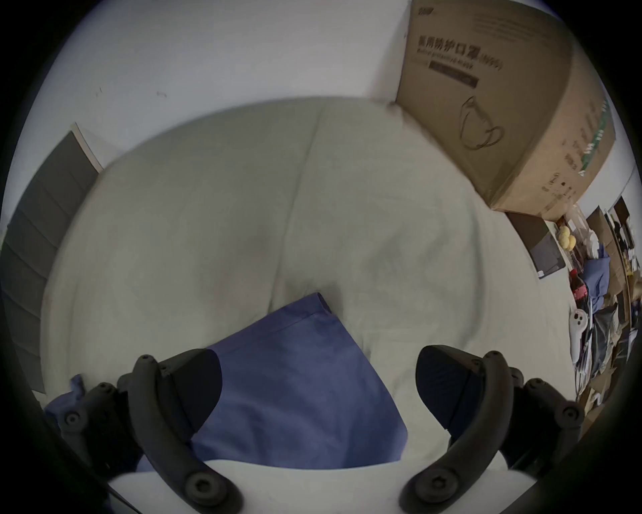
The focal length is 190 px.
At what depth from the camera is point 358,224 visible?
9.32 inches

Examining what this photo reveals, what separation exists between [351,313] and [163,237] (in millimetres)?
296

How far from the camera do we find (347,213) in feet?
0.801

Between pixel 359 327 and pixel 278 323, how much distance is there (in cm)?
8.1

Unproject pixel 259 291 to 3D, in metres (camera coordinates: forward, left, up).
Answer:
(0.195, 0.066, -0.037)

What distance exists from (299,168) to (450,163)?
0.327m

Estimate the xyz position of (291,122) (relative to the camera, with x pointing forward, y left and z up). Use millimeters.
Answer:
(386, 73, 327)

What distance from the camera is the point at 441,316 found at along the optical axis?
18.0 centimetres

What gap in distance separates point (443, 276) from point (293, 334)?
18.6 centimetres

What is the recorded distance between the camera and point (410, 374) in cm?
15.3

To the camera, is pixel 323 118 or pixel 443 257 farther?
pixel 323 118

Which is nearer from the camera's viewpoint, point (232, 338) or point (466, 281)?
point (232, 338)

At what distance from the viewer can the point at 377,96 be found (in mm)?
540

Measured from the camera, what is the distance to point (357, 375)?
15.4 centimetres

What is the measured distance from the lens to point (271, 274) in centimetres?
20.4

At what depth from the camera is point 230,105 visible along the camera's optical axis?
522 millimetres

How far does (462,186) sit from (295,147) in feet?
1.099

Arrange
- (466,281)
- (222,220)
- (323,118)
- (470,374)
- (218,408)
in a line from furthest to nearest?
1. (323,118)
2. (222,220)
3. (466,281)
4. (218,408)
5. (470,374)

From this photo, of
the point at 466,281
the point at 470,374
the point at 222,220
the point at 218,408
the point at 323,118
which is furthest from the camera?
the point at 323,118

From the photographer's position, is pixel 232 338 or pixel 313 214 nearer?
pixel 232 338

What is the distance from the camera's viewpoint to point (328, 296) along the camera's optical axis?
192mm

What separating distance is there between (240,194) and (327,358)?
25.1cm

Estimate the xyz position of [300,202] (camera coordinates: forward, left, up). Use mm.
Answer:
(254, 29, 75)
